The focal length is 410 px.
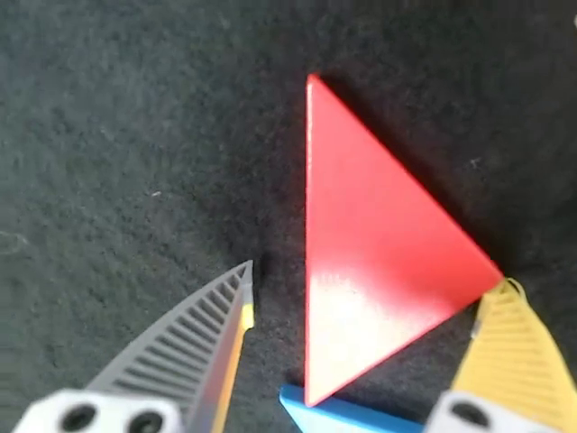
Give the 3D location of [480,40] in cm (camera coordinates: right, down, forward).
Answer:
(4.1, -3.5, 8.3)

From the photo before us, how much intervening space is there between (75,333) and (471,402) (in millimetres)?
114

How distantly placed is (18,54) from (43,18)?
0.039 ft

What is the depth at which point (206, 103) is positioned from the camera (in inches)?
3.78

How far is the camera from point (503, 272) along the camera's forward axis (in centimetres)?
10.1

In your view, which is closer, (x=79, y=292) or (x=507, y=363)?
(x=507, y=363)

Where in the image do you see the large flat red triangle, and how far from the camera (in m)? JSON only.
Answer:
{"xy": [369, 252], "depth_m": 0.101}

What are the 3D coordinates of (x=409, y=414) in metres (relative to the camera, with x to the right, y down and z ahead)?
(0.039, 0.060, 0.121)

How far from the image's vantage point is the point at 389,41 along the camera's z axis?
0.086 meters

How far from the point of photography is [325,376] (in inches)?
4.59

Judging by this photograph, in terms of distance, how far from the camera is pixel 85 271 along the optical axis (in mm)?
121

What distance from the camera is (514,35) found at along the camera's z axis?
3.25 inches

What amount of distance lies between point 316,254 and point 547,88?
61 millimetres

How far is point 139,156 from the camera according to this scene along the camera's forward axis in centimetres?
10.4

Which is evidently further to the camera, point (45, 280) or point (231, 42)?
point (45, 280)

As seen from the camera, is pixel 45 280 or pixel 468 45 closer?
pixel 468 45

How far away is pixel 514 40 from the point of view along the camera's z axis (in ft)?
0.271

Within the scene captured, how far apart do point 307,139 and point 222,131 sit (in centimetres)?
2.1
